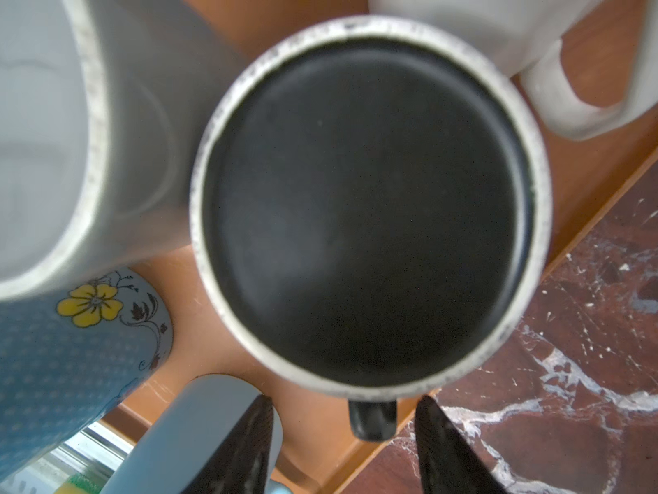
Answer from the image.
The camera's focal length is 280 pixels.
Query: Using depth, how far is pixel column 87, row 291 from the flat orange plastic tray at column 199, row 350? Tell me briefly.
Result: About 2.8 inches apart.
Query: If I'm looking through this camera, how far away is the flat orange plastic tray at column 199, row 350? Tell me briefly.
Result: That's 7.7 inches.
Query: Which object lies further away from the lens, pixel column 471, row 432 or pixel column 149, row 444? Tell me briefly.
Result: Looks like pixel column 471, row 432.
